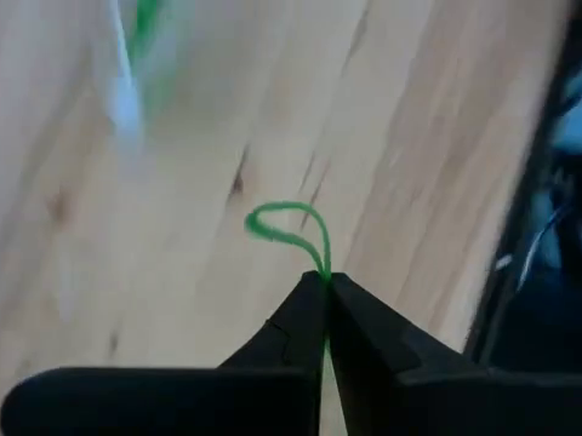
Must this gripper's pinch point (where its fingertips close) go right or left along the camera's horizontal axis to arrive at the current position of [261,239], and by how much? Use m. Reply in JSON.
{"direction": "left", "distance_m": 0.026}

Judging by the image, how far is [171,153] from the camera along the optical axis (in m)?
0.257

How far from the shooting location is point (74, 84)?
253 millimetres

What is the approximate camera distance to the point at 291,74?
26.8 cm

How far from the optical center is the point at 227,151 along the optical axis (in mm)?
261

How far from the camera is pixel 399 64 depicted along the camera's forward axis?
0.906ft

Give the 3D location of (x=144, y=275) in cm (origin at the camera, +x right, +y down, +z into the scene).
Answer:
(-9.5, 3.7, 25.2)

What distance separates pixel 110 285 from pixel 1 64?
162mm

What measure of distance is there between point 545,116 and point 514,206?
2.70 inches

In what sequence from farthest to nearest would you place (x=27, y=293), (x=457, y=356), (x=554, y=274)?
(x=554, y=274), (x=27, y=293), (x=457, y=356)

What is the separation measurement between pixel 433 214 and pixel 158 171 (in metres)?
0.188

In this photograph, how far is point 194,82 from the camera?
0.857 ft

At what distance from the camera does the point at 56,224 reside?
247 mm

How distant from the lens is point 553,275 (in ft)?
0.914

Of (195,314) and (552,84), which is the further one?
(552,84)

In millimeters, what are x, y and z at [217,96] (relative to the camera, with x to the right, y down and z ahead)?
(-50, -82, 262)

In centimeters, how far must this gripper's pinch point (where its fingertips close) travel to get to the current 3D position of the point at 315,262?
15.4

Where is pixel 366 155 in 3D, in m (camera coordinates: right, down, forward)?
(0.051, -0.043, 0.270)

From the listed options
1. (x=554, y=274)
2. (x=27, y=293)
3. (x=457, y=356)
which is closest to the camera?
(x=457, y=356)

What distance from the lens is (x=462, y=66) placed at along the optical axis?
11.04 inches

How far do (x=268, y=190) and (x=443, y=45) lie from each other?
0.529ft

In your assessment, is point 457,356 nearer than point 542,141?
Yes

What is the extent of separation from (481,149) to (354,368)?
252mm

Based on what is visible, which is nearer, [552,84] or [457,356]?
[457,356]

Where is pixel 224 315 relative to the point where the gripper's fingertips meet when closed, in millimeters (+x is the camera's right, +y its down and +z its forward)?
(-50, 44, 146)

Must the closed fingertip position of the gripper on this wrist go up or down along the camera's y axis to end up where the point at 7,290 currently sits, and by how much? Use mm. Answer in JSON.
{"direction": "down", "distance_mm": 26}

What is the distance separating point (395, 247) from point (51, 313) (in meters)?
0.230
